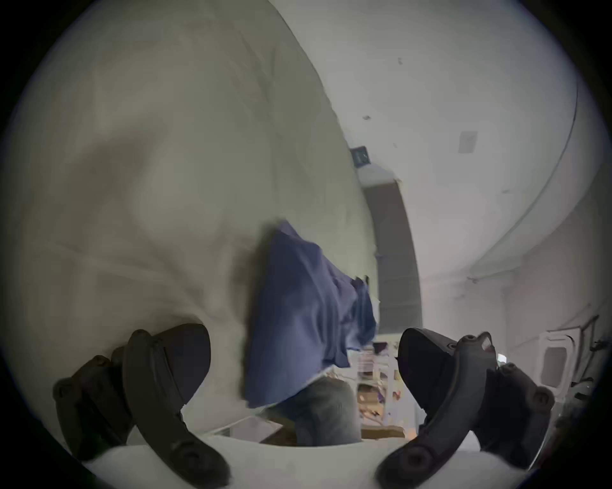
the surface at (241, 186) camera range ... 13.2 cm.
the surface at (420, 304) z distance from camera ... 89.4 cm.
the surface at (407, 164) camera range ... 121.0 cm.
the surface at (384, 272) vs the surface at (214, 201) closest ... The surface at (214, 201).
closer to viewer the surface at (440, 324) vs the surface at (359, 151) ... The surface at (359, 151).
